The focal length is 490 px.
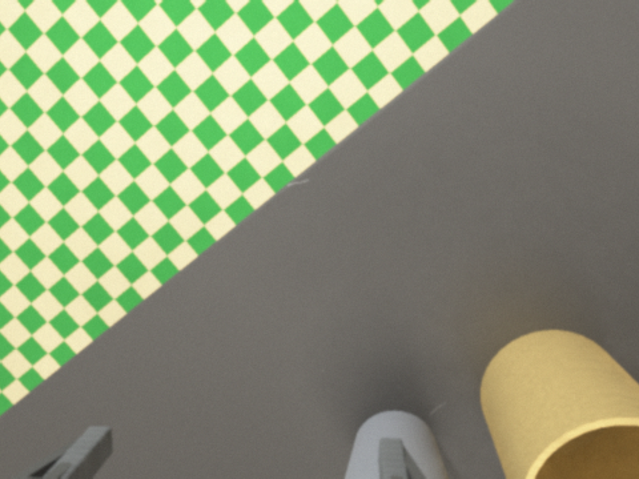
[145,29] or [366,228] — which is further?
[145,29]

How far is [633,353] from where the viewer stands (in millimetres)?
257

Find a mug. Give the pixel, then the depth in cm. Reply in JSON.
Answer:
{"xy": [583, 395], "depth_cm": 19.7}

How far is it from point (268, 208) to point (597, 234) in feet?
0.56

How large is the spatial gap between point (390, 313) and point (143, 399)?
157 mm

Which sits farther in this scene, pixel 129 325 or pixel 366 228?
pixel 129 325

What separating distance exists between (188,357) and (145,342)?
26 mm

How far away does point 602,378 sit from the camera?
0.681 ft

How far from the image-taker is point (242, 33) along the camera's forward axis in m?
0.98

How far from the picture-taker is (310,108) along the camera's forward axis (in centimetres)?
99.7

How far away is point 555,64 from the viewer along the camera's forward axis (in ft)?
0.77

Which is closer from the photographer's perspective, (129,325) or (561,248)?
(561,248)

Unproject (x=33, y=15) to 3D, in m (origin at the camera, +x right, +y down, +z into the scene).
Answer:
(-0.574, -0.452, 1.032)

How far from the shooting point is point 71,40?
103.3 cm

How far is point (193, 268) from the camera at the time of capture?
11.02 inches

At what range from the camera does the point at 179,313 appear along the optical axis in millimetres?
287

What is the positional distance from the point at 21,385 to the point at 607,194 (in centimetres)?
134.8

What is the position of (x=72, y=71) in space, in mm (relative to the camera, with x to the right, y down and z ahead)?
(-505, -345, 1046)
